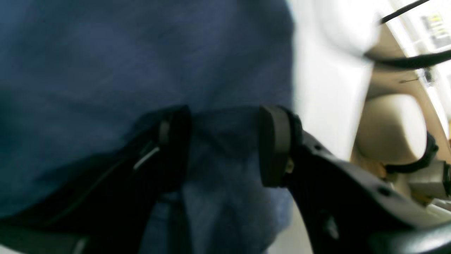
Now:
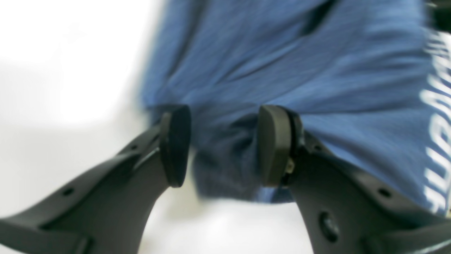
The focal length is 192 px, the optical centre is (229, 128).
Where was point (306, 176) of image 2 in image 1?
on the gripper
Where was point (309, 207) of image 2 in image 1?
on the gripper
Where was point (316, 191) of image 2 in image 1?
on the gripper
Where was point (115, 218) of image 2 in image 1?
on the gripper
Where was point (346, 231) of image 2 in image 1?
on the gripper
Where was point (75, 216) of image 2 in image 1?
on the gripper
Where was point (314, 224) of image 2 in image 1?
on the gripper
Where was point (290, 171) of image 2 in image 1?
on the gripper
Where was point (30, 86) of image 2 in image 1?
out of view
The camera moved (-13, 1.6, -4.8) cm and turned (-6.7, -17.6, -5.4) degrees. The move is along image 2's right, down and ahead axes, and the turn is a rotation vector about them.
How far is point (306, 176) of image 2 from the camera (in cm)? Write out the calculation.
Same point in image 1: it moves with the camera, so can't triangulate
Estimated depth ≈ 8.0 cm
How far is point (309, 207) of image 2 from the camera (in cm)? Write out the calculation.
Same point in image 1: it moves with the camera, so can't triangulate
Estimated depth ≈ 8.0 cm
